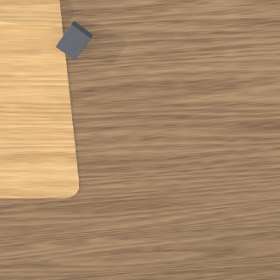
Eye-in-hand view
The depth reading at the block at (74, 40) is 35.4 cm.
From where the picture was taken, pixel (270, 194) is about 44.9 cm away.
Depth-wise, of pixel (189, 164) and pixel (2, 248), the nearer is pixel (189, 164).
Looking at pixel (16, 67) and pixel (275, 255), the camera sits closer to pixel (16, 67).
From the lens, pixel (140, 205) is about 46.0 cm away.
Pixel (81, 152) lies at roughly 42.7 cm from the camera.
